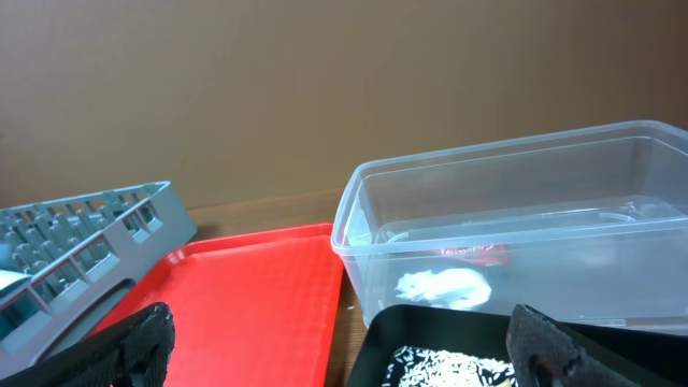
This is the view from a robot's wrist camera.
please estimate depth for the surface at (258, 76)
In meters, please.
around 0.586 meters
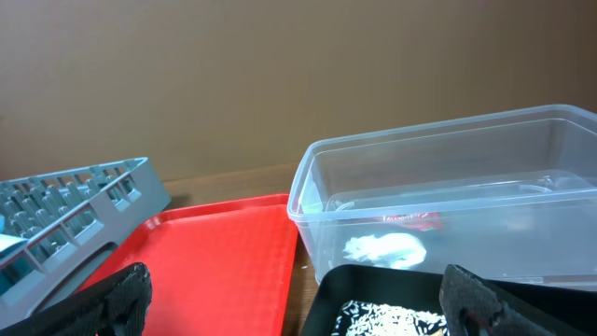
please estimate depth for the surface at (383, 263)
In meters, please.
around 0.288 meters
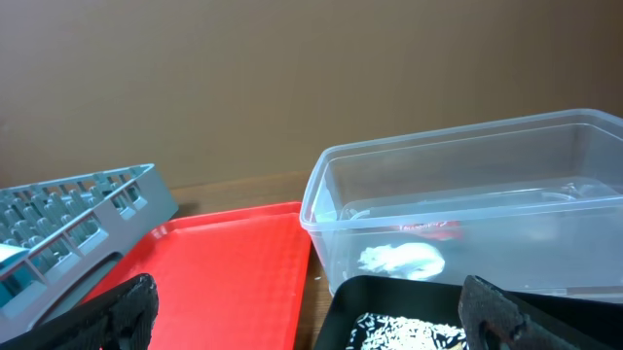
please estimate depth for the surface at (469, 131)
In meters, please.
around 0.383 meters
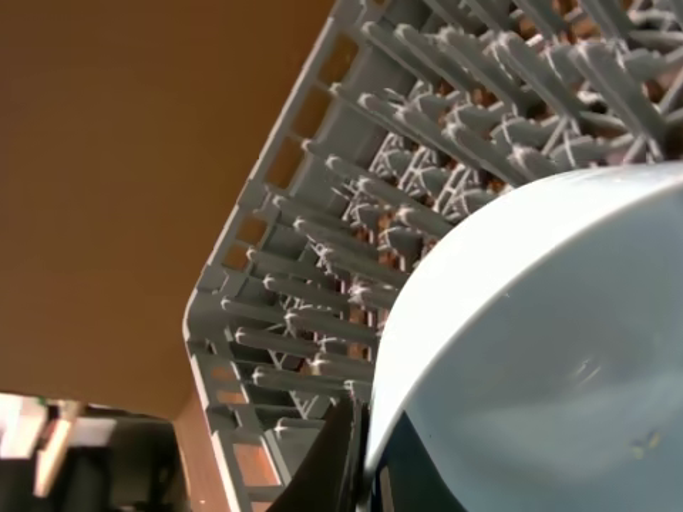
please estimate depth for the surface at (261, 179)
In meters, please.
around 0.433 meters
